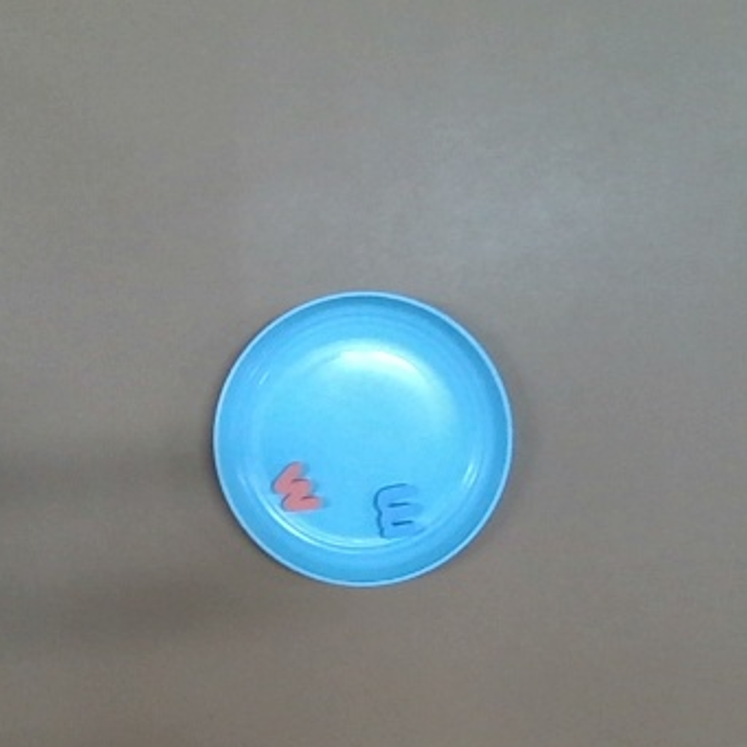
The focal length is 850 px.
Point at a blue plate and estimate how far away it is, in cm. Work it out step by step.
Pixel: (363, 420)
Endpoints: (214, 439), (510, 439)
Size in the image = 510 − 214 = 296 px
Actual size ≈ 19.7 cm
Distance = focal length × actual size / size in the image = 850 × 19.7 / 296 = 56.6 cm
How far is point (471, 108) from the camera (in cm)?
54.5
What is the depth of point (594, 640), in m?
0.618
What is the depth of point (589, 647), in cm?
62.0
